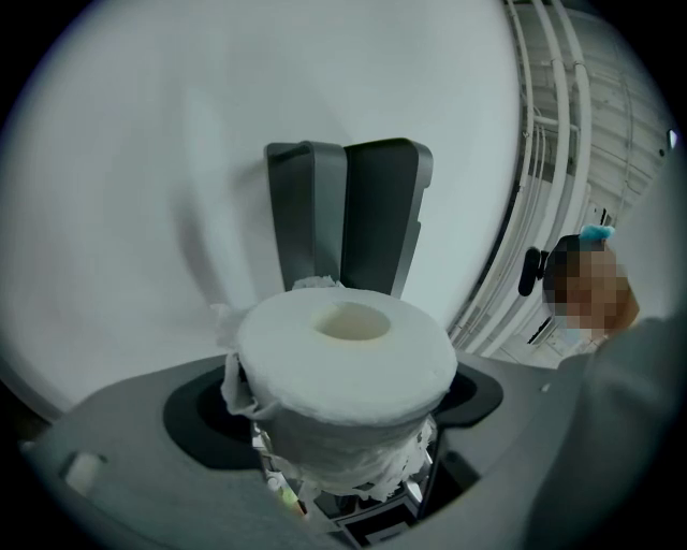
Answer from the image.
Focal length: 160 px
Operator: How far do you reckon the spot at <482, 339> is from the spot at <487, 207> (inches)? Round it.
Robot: Straight line: 62 inches.
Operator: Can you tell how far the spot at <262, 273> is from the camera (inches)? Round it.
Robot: I'd estimate 7 inches.
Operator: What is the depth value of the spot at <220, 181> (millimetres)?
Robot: About 107 millimetres from the camera.
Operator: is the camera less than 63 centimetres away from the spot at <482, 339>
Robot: no
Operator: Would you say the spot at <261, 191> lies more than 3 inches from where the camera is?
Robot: yes
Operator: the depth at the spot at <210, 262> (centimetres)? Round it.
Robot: It's about 13 centimetres away.
